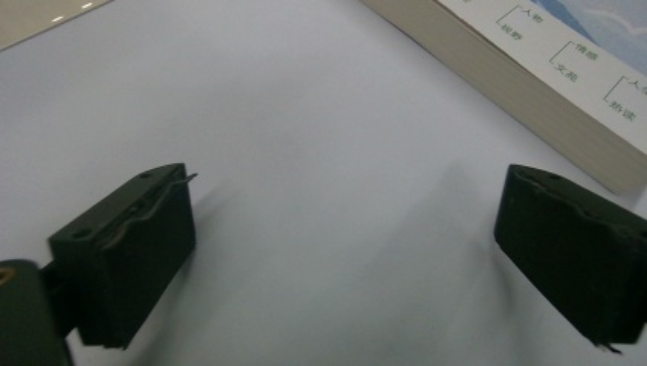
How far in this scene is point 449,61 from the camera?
12.9 centimetres

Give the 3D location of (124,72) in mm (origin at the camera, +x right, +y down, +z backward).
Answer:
(-73, -41, -121)

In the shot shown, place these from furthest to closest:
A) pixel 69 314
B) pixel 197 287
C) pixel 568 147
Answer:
pixel 568 147 → pixel 197 287 → pixel 69 314

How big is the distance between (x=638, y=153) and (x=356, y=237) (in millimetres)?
89

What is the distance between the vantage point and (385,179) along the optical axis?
0.362ft

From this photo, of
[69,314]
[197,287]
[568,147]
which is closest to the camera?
[69,314]

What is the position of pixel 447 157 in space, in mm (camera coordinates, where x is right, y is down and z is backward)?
(44, -9, -115)

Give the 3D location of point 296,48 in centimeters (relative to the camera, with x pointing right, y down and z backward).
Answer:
(-1.0, -5.4, -13.2)

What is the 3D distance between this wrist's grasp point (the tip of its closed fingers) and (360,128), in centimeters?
2.7

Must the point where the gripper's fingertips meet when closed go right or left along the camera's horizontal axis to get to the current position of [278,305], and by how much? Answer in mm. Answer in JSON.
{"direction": "left", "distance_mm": 22}

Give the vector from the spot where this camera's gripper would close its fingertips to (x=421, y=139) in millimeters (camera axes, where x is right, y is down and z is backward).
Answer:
(26, -23, -4)

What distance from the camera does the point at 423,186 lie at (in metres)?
0.110

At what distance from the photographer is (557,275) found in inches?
2.82

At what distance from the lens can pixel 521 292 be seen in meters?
0.097

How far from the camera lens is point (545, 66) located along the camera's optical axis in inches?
4.37

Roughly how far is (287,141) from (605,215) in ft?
0.282

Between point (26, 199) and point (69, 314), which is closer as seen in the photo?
point (69, 314)

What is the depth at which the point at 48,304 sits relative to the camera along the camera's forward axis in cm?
5.2

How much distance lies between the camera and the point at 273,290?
0.307 feet

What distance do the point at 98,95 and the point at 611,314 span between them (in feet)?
0.507

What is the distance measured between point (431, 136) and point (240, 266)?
0.078 meters

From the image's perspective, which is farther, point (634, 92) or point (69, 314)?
point (634, 92)

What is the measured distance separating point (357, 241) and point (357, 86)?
60mm

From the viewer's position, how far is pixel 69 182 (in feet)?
0.338

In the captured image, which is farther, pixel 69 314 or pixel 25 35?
pixel 25 35

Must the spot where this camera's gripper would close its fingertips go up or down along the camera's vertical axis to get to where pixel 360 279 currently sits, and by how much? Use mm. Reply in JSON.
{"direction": "down", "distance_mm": 21}

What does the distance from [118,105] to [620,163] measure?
0.168 metres
